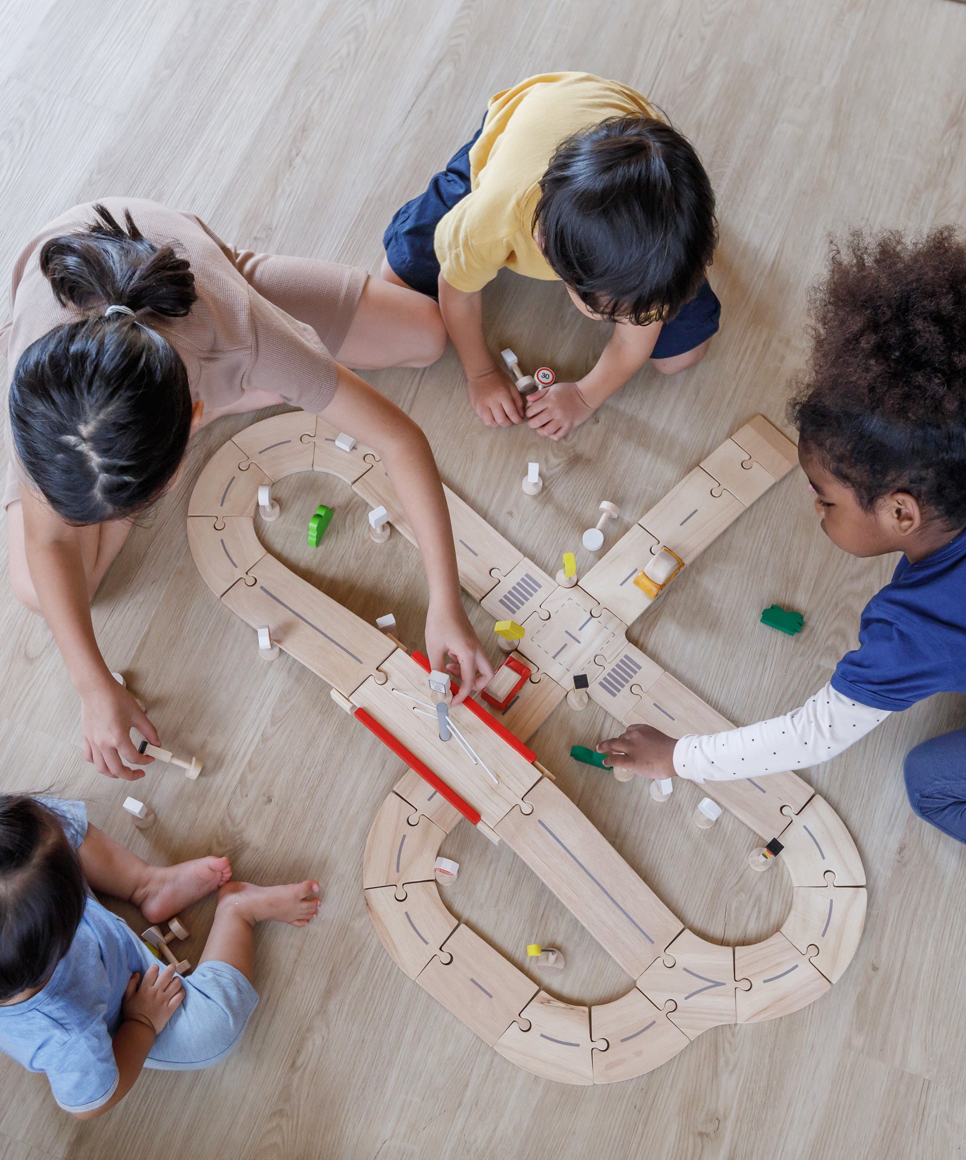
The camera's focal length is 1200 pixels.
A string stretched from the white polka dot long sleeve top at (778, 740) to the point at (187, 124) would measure 1.2 meters.
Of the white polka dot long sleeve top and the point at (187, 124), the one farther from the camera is the point at (187, 124).
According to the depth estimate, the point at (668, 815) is 1.4 meters from the camera.
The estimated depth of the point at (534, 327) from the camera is 1.6 meters.
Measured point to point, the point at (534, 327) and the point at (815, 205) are 0.4 meters apart.
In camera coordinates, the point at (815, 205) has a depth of 1.7 meters.
